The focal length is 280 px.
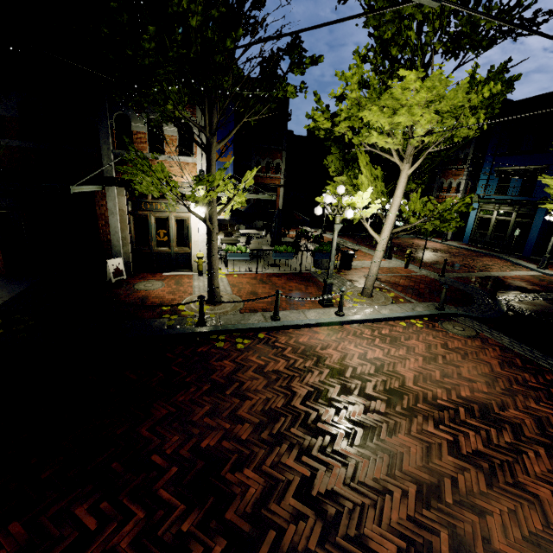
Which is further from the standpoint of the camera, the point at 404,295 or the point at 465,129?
the point at 404,295

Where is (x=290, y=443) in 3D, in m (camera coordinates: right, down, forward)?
(0.21, 2.51, 4.14)

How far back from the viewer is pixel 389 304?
370 inches

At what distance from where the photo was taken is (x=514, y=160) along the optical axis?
21.4m

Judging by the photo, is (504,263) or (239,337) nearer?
(239,337)

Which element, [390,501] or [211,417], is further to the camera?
[211,417]

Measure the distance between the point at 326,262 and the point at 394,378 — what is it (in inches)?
293

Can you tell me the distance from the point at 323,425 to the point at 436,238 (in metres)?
27.3

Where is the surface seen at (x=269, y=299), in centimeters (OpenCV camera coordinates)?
(-24, 76, 916)

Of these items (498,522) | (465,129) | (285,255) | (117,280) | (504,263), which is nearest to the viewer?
(498,522)

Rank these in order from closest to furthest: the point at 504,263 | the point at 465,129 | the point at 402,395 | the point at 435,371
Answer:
the point at 402,395, the point at 435,371, the point at 465,129, the point at 504,263

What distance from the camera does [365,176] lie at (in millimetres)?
8375

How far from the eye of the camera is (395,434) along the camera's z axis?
4.44 metres

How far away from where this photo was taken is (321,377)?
5.68m

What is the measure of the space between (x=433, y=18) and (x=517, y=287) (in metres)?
12.6

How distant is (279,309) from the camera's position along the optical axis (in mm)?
8430

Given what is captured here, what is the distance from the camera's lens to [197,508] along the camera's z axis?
323 centimetres

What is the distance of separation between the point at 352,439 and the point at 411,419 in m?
1.25

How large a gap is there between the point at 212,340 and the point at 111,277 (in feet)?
18.1

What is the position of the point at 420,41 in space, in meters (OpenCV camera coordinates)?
(3.49, -5.69, 6.71)

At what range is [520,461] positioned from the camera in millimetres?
4117

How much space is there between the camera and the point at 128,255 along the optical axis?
10320 millimetres

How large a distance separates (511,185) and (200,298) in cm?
2625
